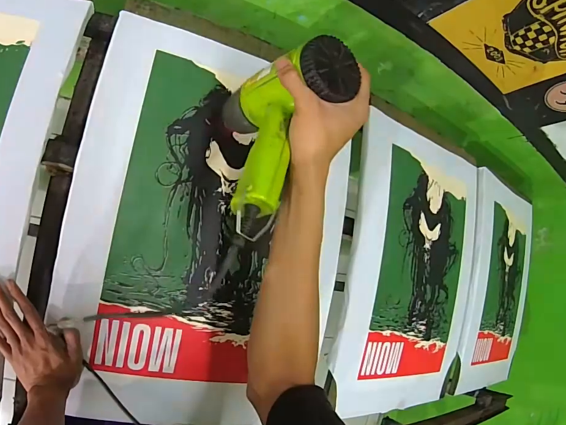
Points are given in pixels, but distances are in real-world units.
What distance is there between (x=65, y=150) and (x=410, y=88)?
79.4 cm

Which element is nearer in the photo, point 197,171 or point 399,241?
point 197,171

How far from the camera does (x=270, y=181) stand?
13.57 inches

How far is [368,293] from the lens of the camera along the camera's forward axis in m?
0.711

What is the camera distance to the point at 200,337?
52.7 cm

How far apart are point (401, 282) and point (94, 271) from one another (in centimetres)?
60.0

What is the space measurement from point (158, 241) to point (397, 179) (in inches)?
20.01

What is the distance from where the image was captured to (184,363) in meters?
0.514

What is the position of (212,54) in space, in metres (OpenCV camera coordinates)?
(-0.101, -0.247, 0.547)

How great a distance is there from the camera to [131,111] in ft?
1.552

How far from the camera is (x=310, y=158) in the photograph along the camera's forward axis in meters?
0.358

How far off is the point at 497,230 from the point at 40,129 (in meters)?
1.176

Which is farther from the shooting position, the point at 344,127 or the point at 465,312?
the point at 465,312

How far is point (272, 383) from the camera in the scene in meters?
0.391

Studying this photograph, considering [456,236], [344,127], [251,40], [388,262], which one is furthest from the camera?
[456,236]

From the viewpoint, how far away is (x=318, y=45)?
342 millimetres

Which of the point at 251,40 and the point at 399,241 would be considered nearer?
the point at 251,40

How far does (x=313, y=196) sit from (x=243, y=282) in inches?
9.63

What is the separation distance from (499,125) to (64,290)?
1157 mm

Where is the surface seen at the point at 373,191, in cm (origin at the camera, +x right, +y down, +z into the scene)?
(17.9, -4.0, 72.3)

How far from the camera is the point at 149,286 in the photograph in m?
0.491

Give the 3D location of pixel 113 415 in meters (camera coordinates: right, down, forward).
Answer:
(-0.215, 0.281, 0.422)

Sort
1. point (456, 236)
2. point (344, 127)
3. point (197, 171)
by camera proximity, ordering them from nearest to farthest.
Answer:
point (344, 127) < point (197, 171) < point (456, 236)
